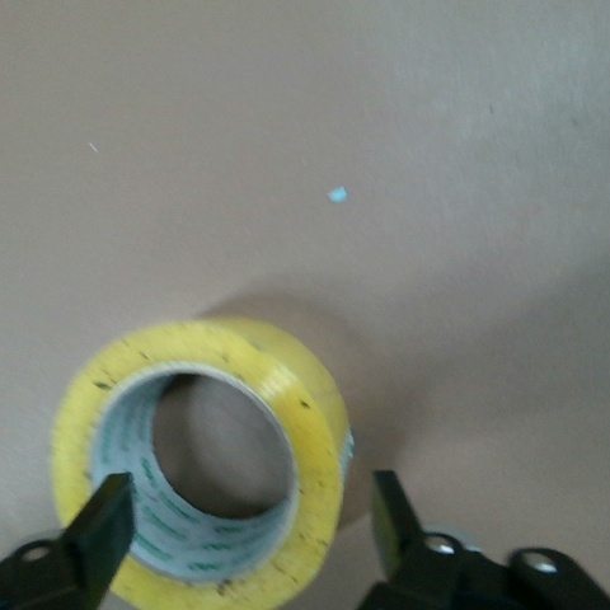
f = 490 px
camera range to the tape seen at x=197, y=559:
186 millimeters
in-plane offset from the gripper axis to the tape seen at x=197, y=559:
23 millimeters left / 39 millimeters down
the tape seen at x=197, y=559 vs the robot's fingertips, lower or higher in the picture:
lower
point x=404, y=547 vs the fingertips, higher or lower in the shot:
lower
